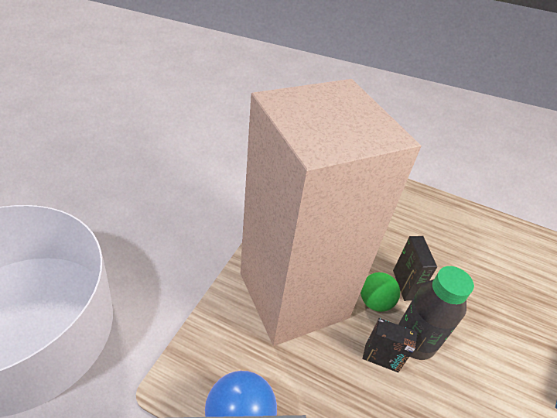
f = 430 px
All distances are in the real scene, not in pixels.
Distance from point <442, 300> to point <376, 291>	76 mm
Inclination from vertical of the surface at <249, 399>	79°
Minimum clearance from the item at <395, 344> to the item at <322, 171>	30 mm
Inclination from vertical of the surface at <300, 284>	0°
